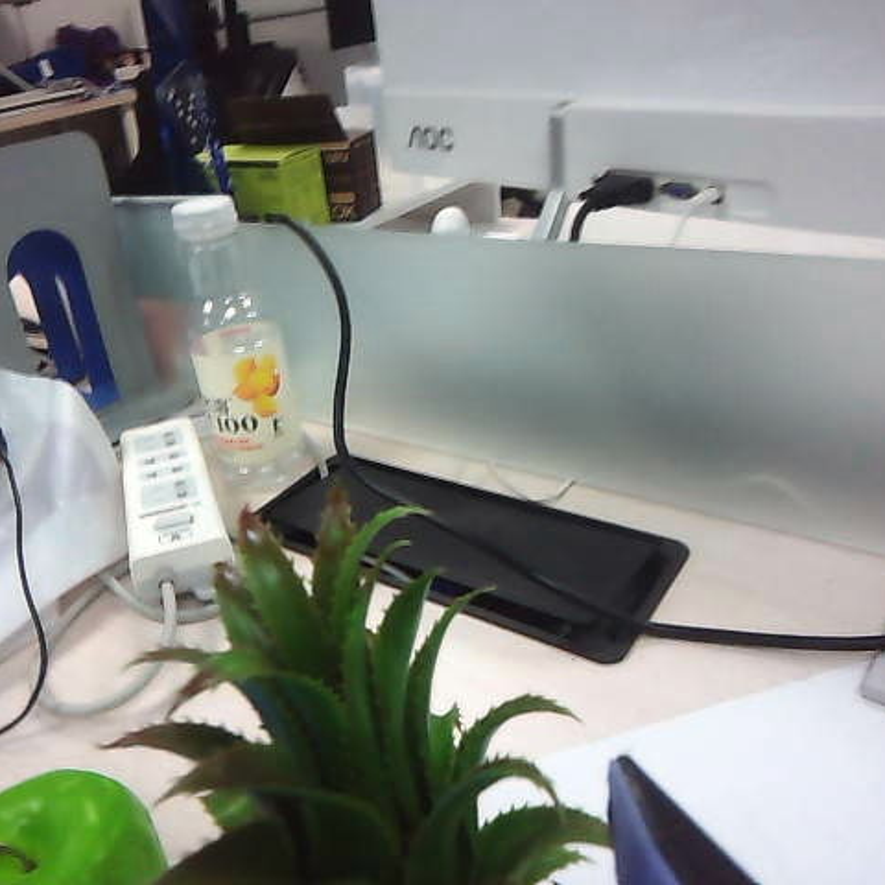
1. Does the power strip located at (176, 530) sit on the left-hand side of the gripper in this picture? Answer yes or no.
yes
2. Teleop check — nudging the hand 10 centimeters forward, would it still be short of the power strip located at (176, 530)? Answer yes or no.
yes
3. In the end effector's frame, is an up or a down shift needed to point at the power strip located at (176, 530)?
down
